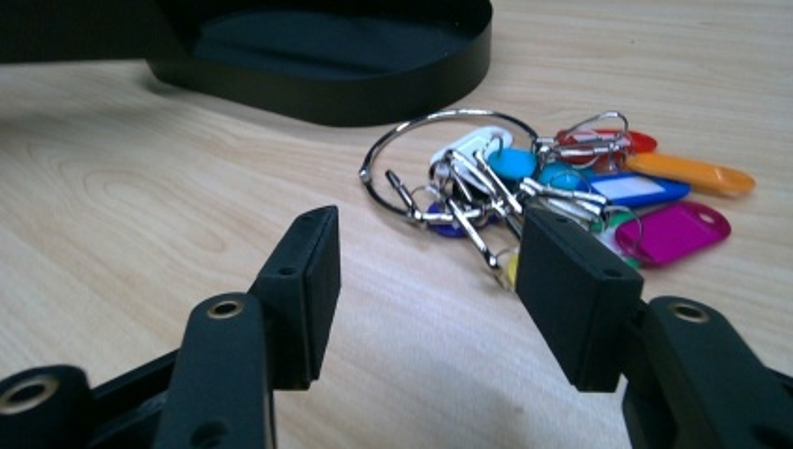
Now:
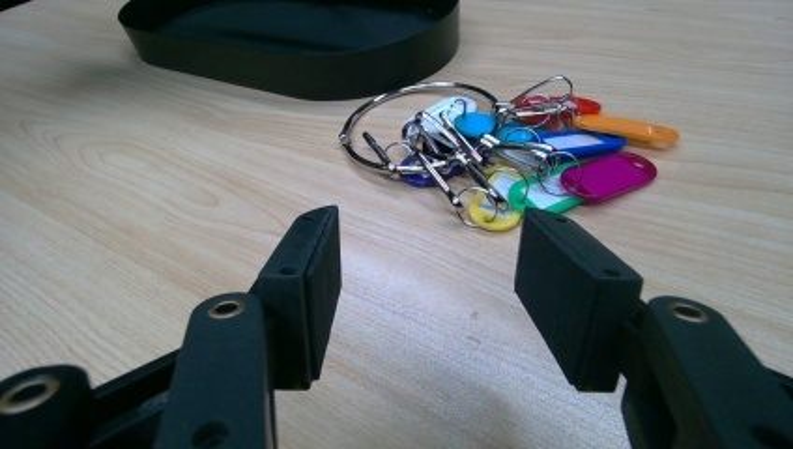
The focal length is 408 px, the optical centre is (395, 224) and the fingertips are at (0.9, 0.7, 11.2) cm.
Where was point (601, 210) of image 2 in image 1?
[664, 275]
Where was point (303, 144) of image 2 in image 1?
[320, 180]
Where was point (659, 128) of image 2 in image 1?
[729, 172]
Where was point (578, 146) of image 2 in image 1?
[635, 195]
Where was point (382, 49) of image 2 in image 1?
[408, 73]
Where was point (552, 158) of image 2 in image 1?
[607, 213]
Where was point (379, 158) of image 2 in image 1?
[404, 203]
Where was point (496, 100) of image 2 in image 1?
[536, 134]
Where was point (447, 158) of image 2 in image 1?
[482, 206]
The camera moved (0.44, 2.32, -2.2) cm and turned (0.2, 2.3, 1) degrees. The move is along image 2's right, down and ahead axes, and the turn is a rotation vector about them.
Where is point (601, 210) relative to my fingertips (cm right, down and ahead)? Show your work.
Match in image 1: (664, 275)
Lens distortion: small
Corrected for the turn = (664, 275) rotated by (-0.2, -2.3, -1) degrees = (642, 271)
Disparity in y = 271 − 210 = 61 px
Pixels from centre = 271 − 224 = 47 px
Depth = (focal length × move down − pixels from centre × move ahead) / disparity = (408 × 2.32 − 47 × (-2.2)) / 61 = (946.56 − (-103.4)) / 61 = 1049.96 / 61 = 17.2 cm
Right of the camera = (x − centre x) × depth / focal length = (601 − 395) × 17.2 / 408 = 8.7 cm
Down from the camera = (y − centre y) × depth / focal length = (210 − 224) × 17.2 / 408 = -0.6 cm
Offset = (right, down, depth) − fingertips = (8.7, -0.6, 17.2) − (0.9, 0.7, 11.2) = (7.8, -1.3, 6.0) cm
Between the fingers? no
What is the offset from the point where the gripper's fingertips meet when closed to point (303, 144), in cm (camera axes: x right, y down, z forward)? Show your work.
Match in image 1: (320, 180)
Lens distortion: small
Corrected for the turn = (320, 180) rotated by (-0.2, -2.3, -1) degrees = (302, 183)
Disparity in y = 183 − 144 = 39 px
Pixels from centre = 183 − 224 = -41 px
Depth = (focal length × move down − pixels from centre × move ahead) / disparity = (408 × 2.32 − (-41) × (-2.2)) / 39 = (946.56 − 90.2) / 39 = 856.36 / 39 = 22.0 cm
Right of the camera = (x − centre x) × depth / focal length = (303 − 395) × 22.0 / 408 = -5.0 cm
Down from the camera = (y − centre y) × depth / focal length = (144 − 224) × 22.0 / 408 = -4.3 cm
Offset = (right, down, depth) − fingertips = (-5.0, -4.3, 22.0) − (0.9, 0.7, 11.2) = (-5.9, -5.0, 10.8) cm
Between the fingers? no
